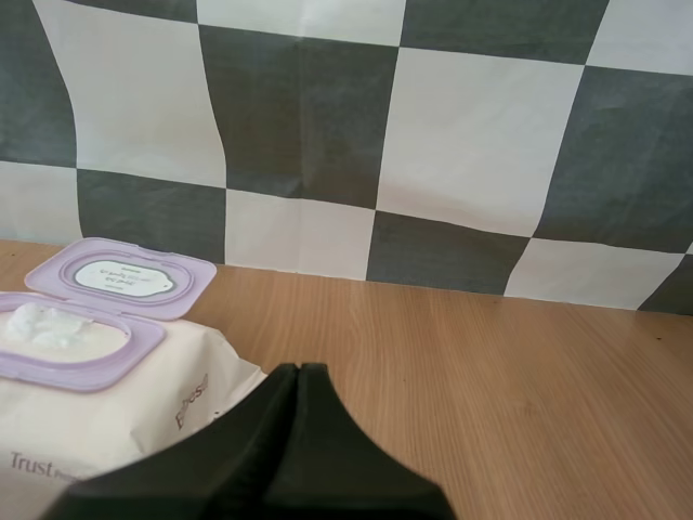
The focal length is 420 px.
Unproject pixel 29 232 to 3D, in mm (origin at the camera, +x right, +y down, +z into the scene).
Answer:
(-342, -34, 445)

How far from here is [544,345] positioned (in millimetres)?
390

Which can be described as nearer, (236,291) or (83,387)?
(83,387)

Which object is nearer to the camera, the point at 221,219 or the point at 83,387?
the point at 83,387

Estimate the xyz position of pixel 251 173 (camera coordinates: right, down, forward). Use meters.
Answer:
(-0.095, -0.088, 0.409)

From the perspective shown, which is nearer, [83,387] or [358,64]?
[83,387]

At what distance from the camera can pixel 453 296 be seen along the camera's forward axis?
44.9cm

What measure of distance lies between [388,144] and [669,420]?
0.314 meters

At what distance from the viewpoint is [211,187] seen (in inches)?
16.59

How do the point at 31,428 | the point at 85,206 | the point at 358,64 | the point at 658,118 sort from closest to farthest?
the point at 31,428
the point at 358,64
the point at 658,118
the point at 85,206

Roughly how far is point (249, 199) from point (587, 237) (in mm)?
335

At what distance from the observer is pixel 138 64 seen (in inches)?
13.83

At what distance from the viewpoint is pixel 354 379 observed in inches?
12.72

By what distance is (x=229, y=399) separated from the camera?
248 mm

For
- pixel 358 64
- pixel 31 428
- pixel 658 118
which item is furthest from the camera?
pixel 658 118

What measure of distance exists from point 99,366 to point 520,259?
0.378 m

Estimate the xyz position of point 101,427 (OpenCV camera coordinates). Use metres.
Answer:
(-0.108, 0.071, 0.180)

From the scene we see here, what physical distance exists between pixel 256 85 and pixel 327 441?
0.335 metres

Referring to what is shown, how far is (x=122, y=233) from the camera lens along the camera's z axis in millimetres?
444

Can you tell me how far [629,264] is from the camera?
422 mm

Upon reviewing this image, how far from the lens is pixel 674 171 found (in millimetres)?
368

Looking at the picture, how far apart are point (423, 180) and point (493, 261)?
12.0cm

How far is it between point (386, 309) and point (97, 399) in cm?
27.1
